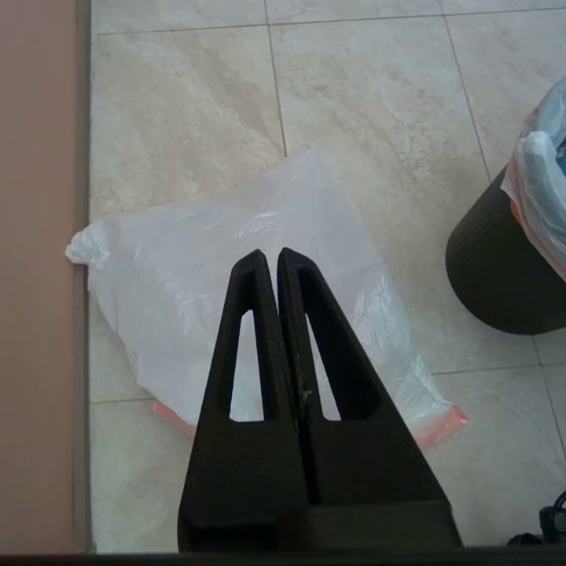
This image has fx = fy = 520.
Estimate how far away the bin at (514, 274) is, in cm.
63.6
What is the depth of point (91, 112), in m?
0.816
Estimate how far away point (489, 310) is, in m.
0.674
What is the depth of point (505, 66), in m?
0.879
